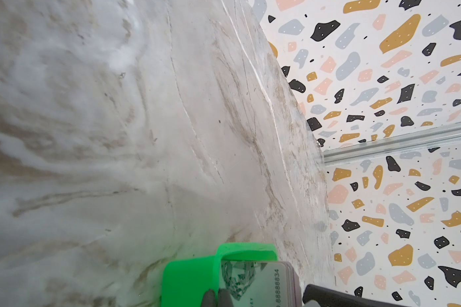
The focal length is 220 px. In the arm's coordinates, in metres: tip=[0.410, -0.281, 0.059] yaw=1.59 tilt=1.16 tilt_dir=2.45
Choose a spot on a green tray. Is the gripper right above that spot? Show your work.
Green tray: pixel (183, 283)
Spot straight below the gripper: (147, 292)
Offset right in the image ≈ 0.007 m
Offset up in the image ≈ 0.004 m
Image right, in the arm's axes = (cos(yaw), sin(yaw)) = (cos(1.59), sin(1.59)) = (-0.019, 1.000)
Image up, in the arm's axes = (-sin(yaw), cos(yaw)) = (-1.000, -0.019)
Move = offset right × image right + offset up × image up = 0.007 × (-0.019, 1.000) + 0.004 × (-1.000, -0.019) = (-0.004, 0.007) m
Goal = tip + move = (0.410, -0.281) + (-0.004, 0.007) = (0.406, -0.274) m
Length of the move = √((-0.004)² + 0.007²) = 0.008 m
Lined up (within 0.02 m)? 0.008 < 0.02, so yes
